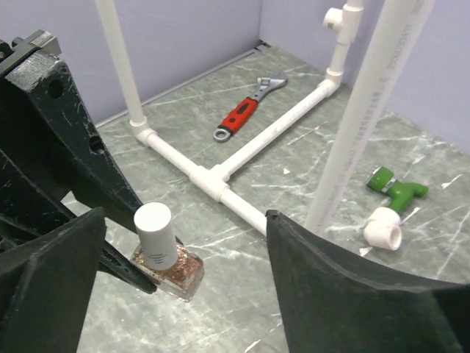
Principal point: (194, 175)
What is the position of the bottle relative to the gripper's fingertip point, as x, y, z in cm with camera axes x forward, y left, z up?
(0.4, 0.5, -2.5)

